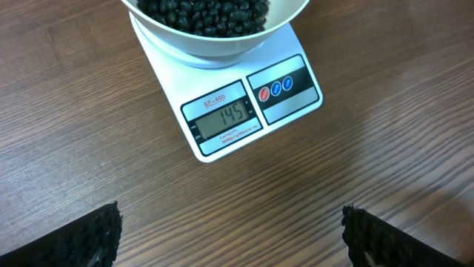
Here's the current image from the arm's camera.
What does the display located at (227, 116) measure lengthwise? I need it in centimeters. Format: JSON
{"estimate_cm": 5.1}
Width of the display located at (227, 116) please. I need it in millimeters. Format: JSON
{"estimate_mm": 21}
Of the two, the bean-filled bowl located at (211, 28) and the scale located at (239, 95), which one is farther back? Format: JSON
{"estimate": "scale"}
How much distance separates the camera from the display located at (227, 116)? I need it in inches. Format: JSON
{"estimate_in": 9.5}
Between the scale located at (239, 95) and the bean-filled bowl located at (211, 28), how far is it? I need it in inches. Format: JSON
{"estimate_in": 2.7}
